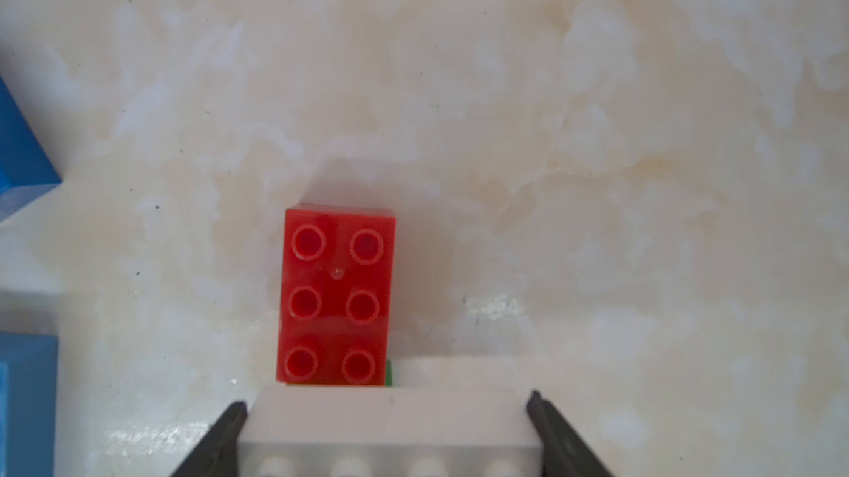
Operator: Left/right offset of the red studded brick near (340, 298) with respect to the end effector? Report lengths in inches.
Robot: Left 0.6 inches.
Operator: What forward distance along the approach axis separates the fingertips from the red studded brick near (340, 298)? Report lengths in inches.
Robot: 1.3 inches.
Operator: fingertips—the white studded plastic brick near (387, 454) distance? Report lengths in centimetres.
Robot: 2.0 centimetres.
